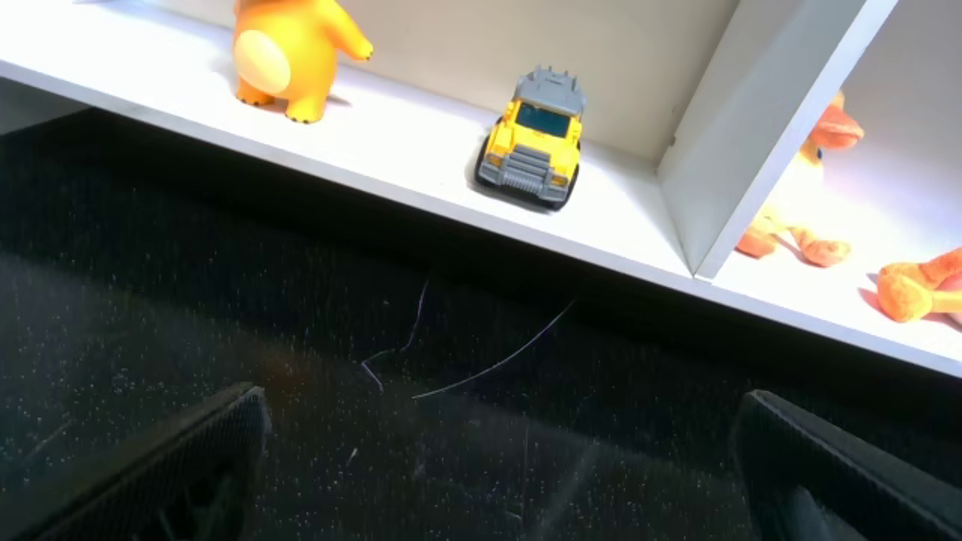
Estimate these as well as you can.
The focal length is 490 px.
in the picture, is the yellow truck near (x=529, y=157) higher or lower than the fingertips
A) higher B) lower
A
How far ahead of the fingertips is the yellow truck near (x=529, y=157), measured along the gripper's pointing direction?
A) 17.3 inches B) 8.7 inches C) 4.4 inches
B
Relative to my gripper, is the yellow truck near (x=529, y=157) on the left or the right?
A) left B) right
B
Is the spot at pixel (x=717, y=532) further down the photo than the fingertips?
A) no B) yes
B
